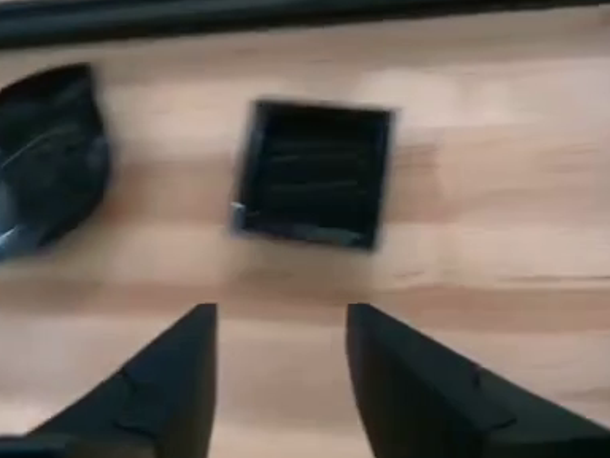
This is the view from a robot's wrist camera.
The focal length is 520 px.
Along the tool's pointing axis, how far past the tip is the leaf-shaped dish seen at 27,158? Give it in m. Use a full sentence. Counting only the direction the gripper points, the leaf-shaped dish seen at 27,158 is ahead of the jaw tips by 0.142 metres.
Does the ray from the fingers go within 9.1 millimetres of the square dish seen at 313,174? No.
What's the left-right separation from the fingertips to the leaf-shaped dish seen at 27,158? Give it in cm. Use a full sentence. The left/right gap between the gripper fingers and the leaf-shaped dish seen at 27,158 measures 11.0 centimetres to the left.
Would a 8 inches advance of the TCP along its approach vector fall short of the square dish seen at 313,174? No.
